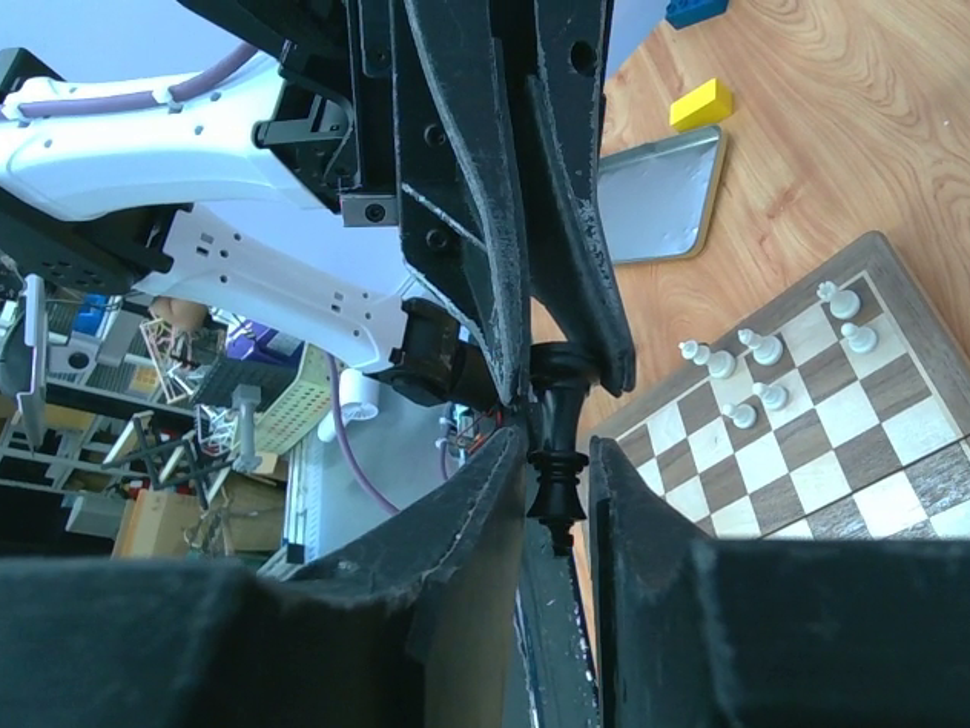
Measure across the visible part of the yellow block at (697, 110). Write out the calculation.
True span ≈ 5.7 cm
Opposite edges: (673, 126), (730, 90)
Apparent span = √((730 − 673)² + (126 − 90)²) = 67 px
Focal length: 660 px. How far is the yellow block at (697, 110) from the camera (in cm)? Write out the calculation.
Distance = focal length × true span ÷ apparent span = 660 × 5.7 ÷ 67 = 56.1 cm
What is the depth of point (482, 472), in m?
0.118
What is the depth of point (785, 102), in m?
0.529
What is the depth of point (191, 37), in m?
0.654
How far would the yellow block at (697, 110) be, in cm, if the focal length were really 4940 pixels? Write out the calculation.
Distance = focal length × true span ÷ apparent span = 4940 × 5.7 ÷ 67 = 420.3 cm
